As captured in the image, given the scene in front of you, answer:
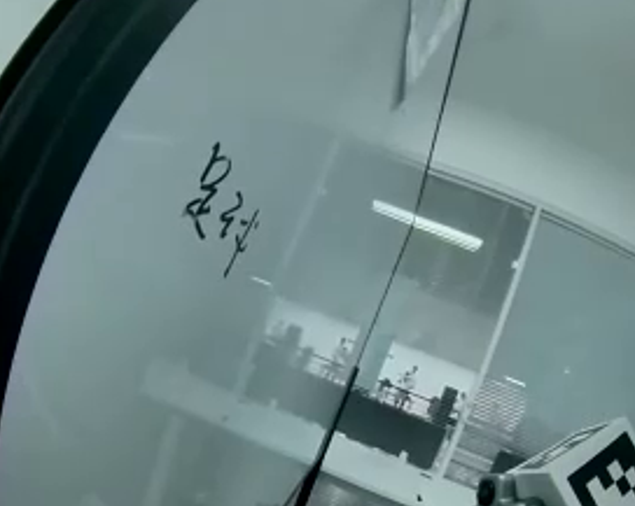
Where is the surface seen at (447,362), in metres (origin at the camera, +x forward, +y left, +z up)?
(1.732, -0.695, -0.559)

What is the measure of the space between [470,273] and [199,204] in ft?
6.46

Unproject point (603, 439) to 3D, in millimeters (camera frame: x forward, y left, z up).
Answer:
(121, -140, -80)

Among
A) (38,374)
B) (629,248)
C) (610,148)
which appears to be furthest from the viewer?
(610,148)

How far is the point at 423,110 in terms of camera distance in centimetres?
49.5

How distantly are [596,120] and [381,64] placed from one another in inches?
103.51

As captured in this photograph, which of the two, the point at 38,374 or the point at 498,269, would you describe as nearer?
the point at 38,374

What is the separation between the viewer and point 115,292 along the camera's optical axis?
0.279ft

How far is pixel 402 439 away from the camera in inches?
63.10

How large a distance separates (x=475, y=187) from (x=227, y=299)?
7.047 ft

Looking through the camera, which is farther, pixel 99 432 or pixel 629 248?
pixel 629 248

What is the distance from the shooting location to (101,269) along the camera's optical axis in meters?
0.08

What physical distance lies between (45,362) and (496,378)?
1969 millimetres

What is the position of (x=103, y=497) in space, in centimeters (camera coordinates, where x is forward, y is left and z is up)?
(8.7, 7.3, -7.2)

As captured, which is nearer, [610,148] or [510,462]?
[510,462]

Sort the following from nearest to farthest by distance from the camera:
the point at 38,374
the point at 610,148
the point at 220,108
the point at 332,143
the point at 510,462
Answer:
the point at 38,374
the point at 220,108
the point at 332,143
the point at 510,462
the point at 610,148

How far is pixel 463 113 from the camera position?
2.19 metres

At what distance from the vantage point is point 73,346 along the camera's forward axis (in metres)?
0.07

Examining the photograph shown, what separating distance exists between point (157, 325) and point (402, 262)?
6.376 ft

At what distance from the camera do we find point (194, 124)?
9.8 centimetres

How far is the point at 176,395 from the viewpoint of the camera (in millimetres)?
123

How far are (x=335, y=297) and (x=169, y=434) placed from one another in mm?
268

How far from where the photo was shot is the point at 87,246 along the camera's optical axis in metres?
0.07
